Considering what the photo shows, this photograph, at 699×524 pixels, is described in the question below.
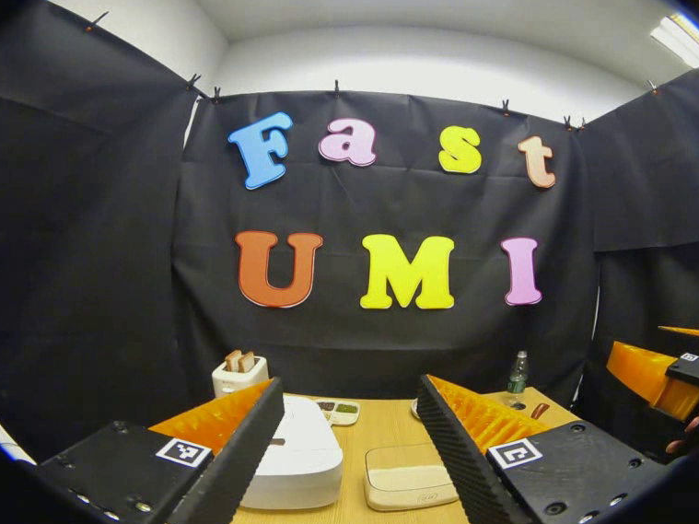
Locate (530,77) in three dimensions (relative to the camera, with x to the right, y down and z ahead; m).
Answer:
(1.046, -1.216, 1.135)

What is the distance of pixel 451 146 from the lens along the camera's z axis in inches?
38.27

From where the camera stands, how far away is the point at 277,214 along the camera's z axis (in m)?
0.990

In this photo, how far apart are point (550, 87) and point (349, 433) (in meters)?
2.034

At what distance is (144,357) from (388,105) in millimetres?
1373

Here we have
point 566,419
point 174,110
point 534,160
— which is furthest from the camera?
point 534,160

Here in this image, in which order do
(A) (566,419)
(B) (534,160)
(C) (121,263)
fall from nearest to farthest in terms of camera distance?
(A) (566,419), (C) (121,263), (B) (534,160)

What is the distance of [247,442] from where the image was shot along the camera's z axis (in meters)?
0.089

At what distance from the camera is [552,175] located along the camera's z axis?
91.1 centimetres

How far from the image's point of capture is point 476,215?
97.3 centimetres

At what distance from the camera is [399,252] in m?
0.995

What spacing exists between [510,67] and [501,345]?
1.725 m

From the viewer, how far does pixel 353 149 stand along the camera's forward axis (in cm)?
100.0

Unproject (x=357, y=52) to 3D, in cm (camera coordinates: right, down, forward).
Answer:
(3.1, -133.4, 125.8)

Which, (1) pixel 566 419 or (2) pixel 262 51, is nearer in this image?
(1) pixel 566 419

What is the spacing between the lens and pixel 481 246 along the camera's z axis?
0.970m

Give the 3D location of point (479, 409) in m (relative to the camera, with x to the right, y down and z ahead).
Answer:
(0.056, 0.074, 0.104)

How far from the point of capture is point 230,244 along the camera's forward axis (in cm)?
97.4

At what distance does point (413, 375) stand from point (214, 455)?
3.267 ft

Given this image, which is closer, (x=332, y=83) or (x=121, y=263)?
(x=121, y=263)

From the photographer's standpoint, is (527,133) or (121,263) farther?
(527,133)

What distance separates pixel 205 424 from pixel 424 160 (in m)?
1.075

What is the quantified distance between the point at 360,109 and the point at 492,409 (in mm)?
1172
